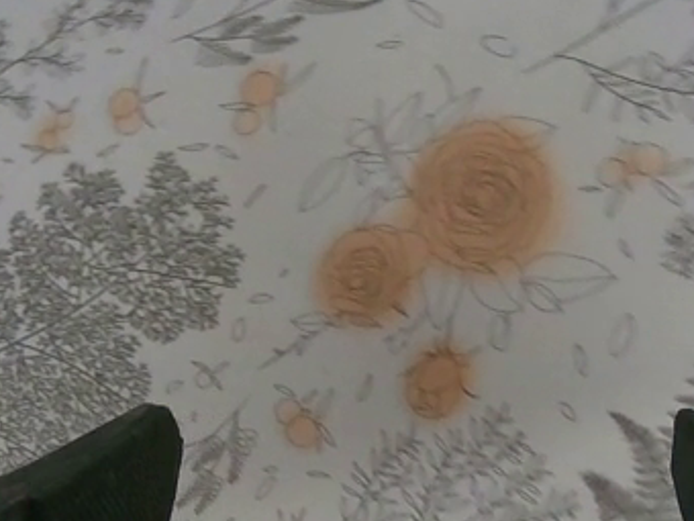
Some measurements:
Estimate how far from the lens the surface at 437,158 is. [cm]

23.9 cm

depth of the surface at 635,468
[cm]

21.7 cm

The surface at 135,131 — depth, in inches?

10.6 in

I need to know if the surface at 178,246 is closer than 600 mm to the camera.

yes

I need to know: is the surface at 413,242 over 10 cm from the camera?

yes

